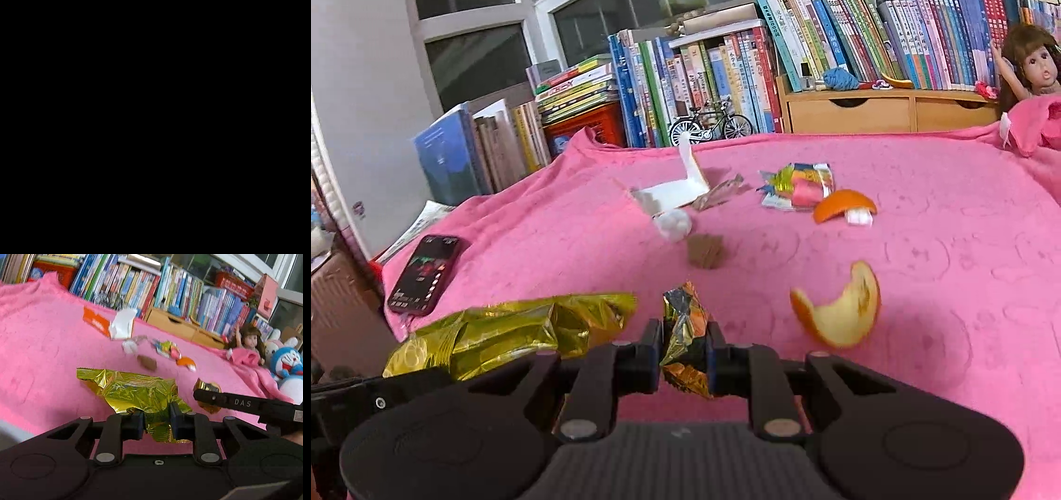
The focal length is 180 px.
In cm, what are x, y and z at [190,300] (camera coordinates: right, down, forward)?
(19.1, -37.2, 80.7)

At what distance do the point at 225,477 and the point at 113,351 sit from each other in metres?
0.386

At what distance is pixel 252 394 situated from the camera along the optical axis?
1.852 ft

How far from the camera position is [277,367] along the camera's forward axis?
2.003 ft

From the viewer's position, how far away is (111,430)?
0.269ft

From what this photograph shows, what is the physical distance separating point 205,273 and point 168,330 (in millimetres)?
506

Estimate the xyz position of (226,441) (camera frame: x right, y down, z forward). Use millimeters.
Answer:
(38, 34, 83)

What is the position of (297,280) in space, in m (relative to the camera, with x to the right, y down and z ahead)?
(0.977, -0.627, 0.756)

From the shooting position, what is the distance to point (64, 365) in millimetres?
284

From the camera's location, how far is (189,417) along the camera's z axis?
0.101 m

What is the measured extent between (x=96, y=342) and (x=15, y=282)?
506 mm

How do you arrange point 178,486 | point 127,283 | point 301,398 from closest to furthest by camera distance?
point 178,486 < point 301,398 < point 127,283

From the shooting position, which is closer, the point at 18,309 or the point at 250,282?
the point at 18,309

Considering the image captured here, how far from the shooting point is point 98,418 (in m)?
0.231

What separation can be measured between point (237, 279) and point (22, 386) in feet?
3.156

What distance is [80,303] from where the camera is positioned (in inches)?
24.81

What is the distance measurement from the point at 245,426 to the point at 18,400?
257 mm

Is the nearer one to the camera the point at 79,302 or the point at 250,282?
the point at 79,302

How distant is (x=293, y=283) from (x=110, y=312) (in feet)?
3.846

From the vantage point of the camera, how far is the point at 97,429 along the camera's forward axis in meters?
0.093

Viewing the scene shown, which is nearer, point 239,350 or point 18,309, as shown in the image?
point 18,309

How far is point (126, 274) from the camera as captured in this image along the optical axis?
69.3 centimetres

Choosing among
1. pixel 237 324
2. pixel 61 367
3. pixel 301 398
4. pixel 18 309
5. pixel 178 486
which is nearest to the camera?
pixel 178 486
